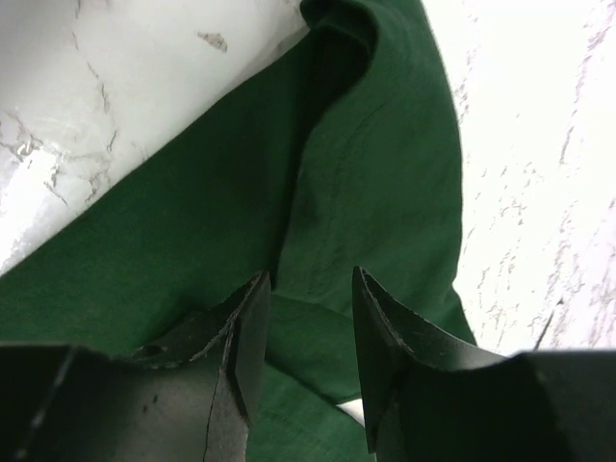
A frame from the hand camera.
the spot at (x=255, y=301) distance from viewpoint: 11 centimetres
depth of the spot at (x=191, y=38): 15 centimetres
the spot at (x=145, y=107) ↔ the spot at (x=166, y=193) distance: 3 centimetres
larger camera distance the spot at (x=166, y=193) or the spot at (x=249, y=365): the spot at (x=166, y=193)
